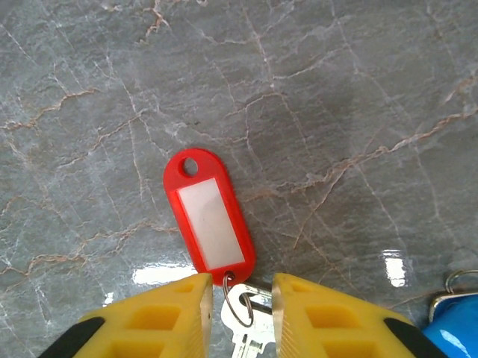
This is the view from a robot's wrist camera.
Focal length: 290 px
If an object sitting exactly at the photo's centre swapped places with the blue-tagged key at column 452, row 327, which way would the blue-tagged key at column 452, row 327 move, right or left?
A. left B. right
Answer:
A
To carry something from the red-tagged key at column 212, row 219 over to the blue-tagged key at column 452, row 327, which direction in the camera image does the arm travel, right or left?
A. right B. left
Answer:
A
